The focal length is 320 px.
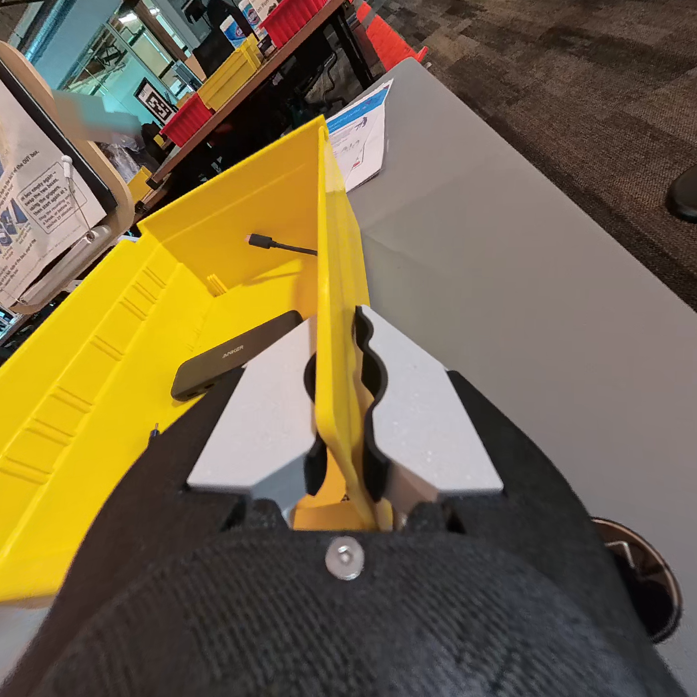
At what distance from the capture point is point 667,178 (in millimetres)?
911

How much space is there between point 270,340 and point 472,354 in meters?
0.146

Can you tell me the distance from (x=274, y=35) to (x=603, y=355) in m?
1.787

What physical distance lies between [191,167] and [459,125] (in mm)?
1895

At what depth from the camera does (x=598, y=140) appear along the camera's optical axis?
3.644 ft

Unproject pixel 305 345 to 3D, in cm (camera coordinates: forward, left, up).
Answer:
(10.5, 1.4, 0.1)

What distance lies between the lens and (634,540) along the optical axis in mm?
115

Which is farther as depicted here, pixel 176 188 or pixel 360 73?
pixel 176 188

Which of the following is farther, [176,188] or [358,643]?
[176,188]

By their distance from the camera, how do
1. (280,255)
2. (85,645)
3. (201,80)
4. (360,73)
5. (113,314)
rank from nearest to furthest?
(85,645), (113,314), (280,255), (360,73), (201,80)

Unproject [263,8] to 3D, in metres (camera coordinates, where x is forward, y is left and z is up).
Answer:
(1.520, 0.420, 1.690)

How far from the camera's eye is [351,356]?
125 mm

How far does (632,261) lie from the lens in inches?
6.27

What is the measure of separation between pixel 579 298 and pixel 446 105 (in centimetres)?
31.0

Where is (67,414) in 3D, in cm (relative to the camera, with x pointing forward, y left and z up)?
(20.3, 17.5, -4.0)

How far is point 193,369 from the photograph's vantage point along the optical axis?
0.861 feet

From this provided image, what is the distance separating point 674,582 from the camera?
0.105m

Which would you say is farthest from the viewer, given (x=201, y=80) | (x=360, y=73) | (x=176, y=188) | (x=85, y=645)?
(x=201, y=80)

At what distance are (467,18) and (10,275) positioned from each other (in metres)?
3.447

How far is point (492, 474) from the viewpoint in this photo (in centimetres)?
6.8

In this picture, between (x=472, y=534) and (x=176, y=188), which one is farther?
(x=176, y=188)

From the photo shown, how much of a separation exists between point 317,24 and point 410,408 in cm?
172.0

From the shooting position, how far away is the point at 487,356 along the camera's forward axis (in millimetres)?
177
